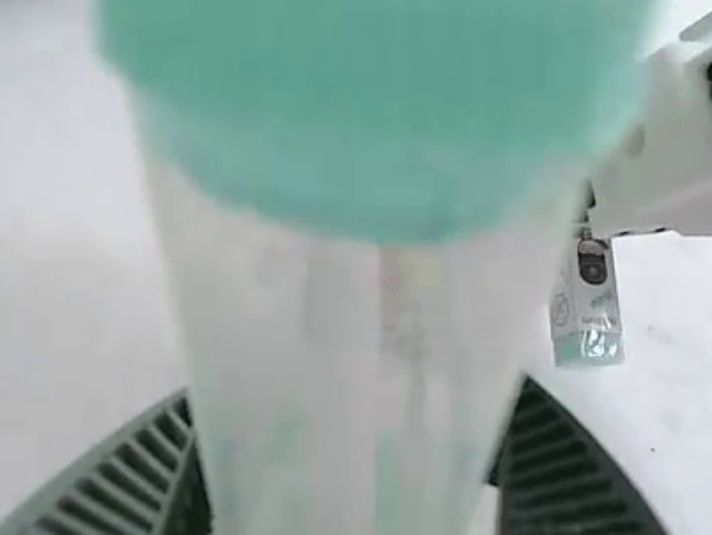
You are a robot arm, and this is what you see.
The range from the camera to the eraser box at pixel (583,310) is 209 mm.
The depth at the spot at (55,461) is 236 mm.
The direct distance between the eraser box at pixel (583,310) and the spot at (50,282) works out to 179 mm.
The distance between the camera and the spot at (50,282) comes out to 277 mm.
